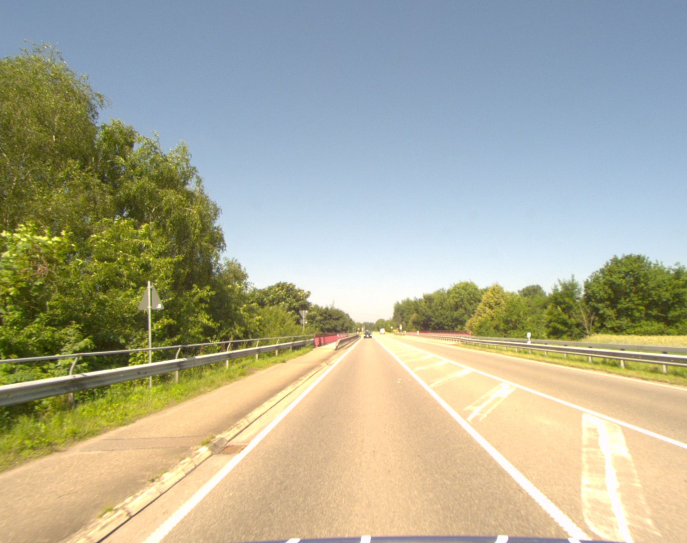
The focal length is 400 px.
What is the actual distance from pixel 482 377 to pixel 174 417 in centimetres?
926

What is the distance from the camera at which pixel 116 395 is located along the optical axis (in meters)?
9.75

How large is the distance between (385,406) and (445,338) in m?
39.3

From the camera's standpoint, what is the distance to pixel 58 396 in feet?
22.8

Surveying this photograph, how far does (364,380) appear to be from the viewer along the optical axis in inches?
514

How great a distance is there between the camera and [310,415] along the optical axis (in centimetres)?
785

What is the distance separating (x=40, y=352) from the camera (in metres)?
8.76

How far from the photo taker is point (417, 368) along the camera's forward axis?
1628cm

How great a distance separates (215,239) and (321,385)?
11.5 meters

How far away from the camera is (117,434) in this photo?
6.41 meters

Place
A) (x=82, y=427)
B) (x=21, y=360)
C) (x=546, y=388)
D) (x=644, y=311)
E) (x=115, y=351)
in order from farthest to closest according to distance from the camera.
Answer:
(x=644, y=311), (x=115, y=351), (x=546, y=388), (x=21, y=360), (x=82, y=427)

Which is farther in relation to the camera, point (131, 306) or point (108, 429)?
point (131, 306)

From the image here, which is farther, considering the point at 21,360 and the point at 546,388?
the point at 546,388

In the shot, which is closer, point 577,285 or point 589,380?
point 589,380

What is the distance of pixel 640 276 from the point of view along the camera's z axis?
1608 inches

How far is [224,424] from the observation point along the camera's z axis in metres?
6.86

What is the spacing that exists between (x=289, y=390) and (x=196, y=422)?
12.3 ft

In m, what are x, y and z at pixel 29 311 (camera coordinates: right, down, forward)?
(-7.01, 0.98, 9.49)

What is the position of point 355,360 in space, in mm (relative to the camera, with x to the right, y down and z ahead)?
(730, 4977, 21943)

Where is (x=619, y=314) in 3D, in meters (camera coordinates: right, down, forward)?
(32.74, 5.10, 45.73)

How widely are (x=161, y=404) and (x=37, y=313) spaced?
3563 millimetres

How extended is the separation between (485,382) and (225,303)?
15.8 meters

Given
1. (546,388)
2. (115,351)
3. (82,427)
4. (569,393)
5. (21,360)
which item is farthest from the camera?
(115,351)
